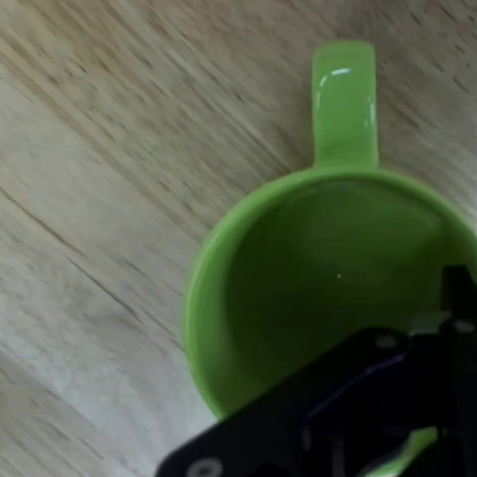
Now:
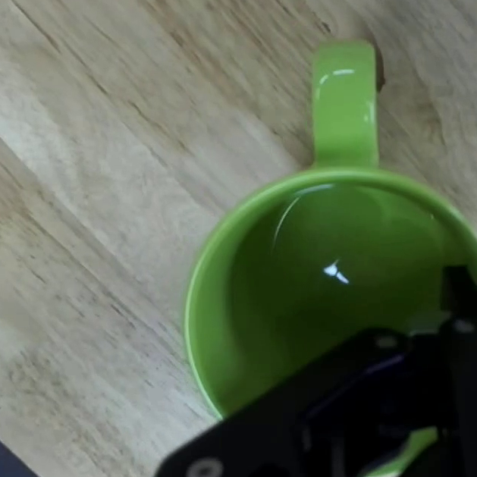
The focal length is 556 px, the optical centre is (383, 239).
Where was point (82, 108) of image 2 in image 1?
[166, 373]
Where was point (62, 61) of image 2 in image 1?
[143, 328]
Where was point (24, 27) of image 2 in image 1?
[100, 299]
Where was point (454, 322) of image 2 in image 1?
on the gripper
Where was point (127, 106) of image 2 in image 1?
hidden
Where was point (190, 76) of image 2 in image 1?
hidden
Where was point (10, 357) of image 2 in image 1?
out of view
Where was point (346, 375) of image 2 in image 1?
on the gripper
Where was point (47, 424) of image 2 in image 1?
out of view
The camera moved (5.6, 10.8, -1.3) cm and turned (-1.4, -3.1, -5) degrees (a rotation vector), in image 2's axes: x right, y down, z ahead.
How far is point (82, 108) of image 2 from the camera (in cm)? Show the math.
Match in image 1: (166, 373)
Lens distortion: small
Corrected for the turn = (166, 373) rotated by (1.4, 3.1, 5) degrees = (191, 339)
Parallax in y = 339 - 108 = 231 px
Pixels from centre = 339 - 239 = 100 px
Depth = (focal length * move down - pixels from centre * move ahead) / parallax = (556 * 10.8 - 100 * (-1.3)) / 231 = (6004.8 - (-130)) / 231 = 6134.8 / 231 = 26.6 cm
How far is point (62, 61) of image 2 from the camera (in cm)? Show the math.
Match in image 1: (143, 328)
Lens distortion: small
Corrected for the turn = (143, 328) rotated by (1.4, 3.1, 5) degrees = (173, 293)
Parallax in y = 293 - 61 = 232 px
Pixels from centre = 293 - 239 = 54 px
Depth = (focal length * move down - pixels from centre * move ahead) / parallax = (556 * 10.8 - 54 * (-1.3)) / 232 = (6004.8 - (-70.2)) / 232 = 6075 / 232 = 26.2 cm
